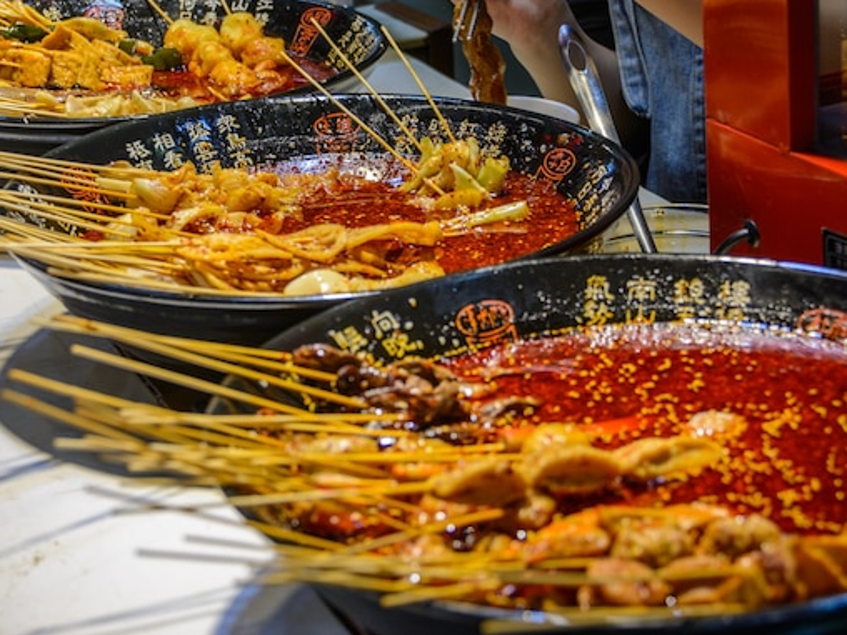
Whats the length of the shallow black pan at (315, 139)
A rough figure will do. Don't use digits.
Forty-six centimetres

